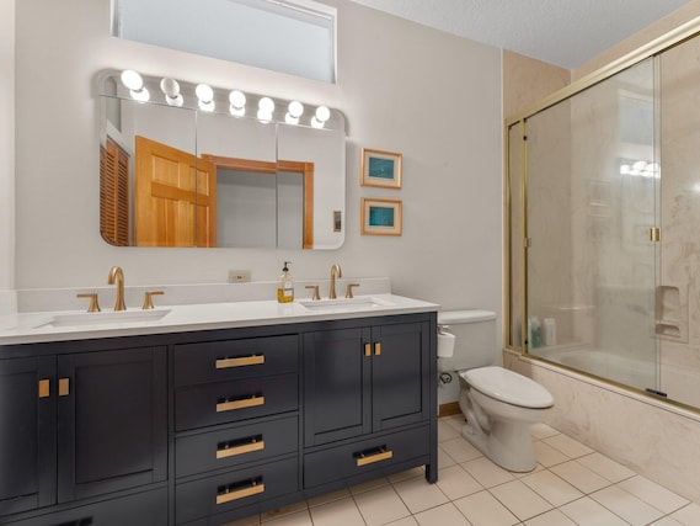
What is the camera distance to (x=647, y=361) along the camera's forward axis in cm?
198

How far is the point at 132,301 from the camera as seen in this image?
1.64 m

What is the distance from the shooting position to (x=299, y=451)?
143cm

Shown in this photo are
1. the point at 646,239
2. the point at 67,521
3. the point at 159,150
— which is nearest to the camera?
the point at 67,521

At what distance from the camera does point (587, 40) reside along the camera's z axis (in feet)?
7.66

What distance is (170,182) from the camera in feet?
5.69

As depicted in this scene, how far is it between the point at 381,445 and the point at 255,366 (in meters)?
0.73

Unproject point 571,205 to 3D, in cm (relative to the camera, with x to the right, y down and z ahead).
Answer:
(162, -42, 237)

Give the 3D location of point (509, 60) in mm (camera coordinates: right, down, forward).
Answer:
(1229, -1548, 2508)

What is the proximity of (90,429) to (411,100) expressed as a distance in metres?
2.35

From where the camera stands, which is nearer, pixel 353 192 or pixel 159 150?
pixel 159 150

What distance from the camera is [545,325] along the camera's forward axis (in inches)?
94.6

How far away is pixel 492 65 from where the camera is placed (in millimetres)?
2460

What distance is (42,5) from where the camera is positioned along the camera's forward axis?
5.16ft

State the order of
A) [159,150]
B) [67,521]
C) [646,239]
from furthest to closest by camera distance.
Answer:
[646,239] > [159,150] > [67,521]

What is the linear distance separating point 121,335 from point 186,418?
38cm

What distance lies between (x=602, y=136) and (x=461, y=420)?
220cm

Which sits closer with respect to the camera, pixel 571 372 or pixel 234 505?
pixel 234 505

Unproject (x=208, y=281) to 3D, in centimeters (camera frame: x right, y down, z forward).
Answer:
(-75, 10, 181)

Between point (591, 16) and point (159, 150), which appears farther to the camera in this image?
point (591, 16)

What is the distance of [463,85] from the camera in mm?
2380

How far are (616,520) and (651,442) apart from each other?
0.50m

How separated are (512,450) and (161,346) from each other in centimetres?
176
